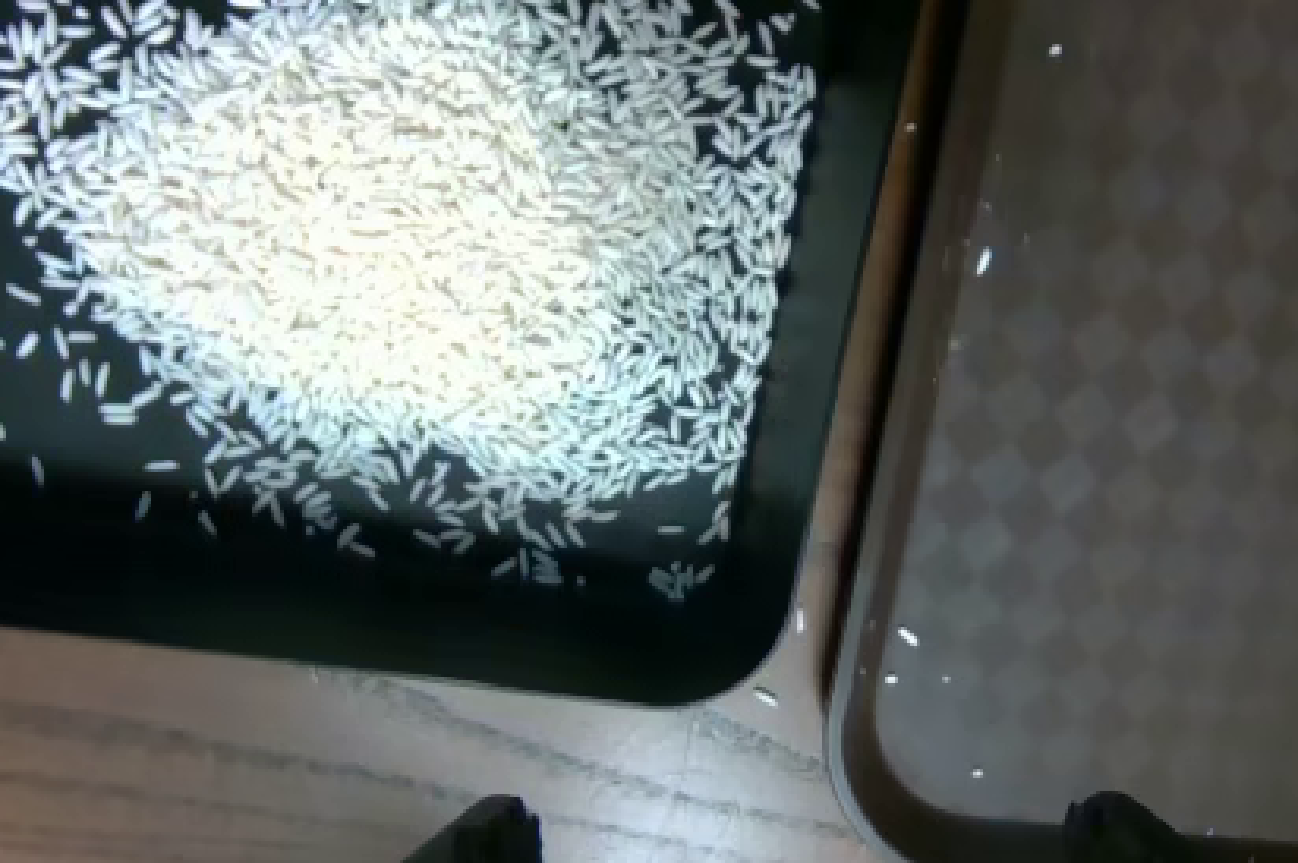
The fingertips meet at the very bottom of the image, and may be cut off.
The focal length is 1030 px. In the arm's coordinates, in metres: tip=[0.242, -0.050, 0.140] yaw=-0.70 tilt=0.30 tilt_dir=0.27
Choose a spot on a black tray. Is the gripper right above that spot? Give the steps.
Black tray: pixel (42, 562)
Where the gripper would land: (680, 500)
Gap right in the image ~ -0.133 m
Gap up in the image ~ -0.009 m
Image right, in the arm's axes = (cos(yaw), sin(yaw)) = (cos(-0.70), sin(-0.70)) = (0.765, -0.644)
Image up, in the arm's axes = (-sin(yaw), cos(yaw)) = (0.644, 0.765)
Move = gap right * image right + gap up * image up = -0.133 * (0.765, -0.644) + (-0.009) * (0.644, 0.765) = (-0.108, 0.079) m
Target = tip + move = (0.242, -0.050) + (-0.108, 0.079) = (0.134, 0.029) m
Distance to move = sqrt((-0.108)**2 + 0.079**2) = 0.134 m
Lined up (within 0.02 m)? 0.134 >= 0.02, so no
